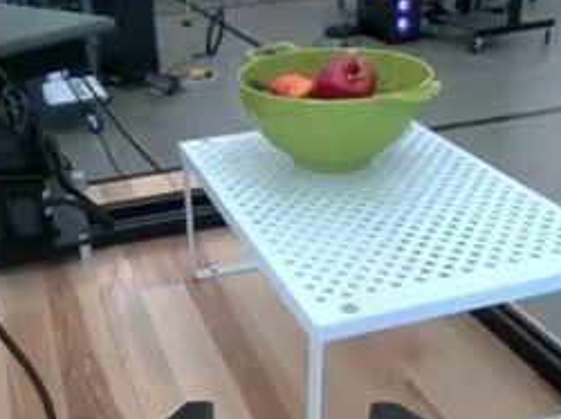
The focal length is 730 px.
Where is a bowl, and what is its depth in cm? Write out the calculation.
Location: (328, 133)
Endpoints: (246, 103), (416, 114)
Span in the image = sqrt((416 - 246)**2 + (114 - 103)**2) = 170 px
True span ~ 12.5 cm
Depth = focal length * true span / span in the image = 730 * 12.5 / 170 = 53.7 cm
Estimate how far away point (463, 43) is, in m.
4.87
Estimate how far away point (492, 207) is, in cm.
51.8
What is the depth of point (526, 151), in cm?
342.7
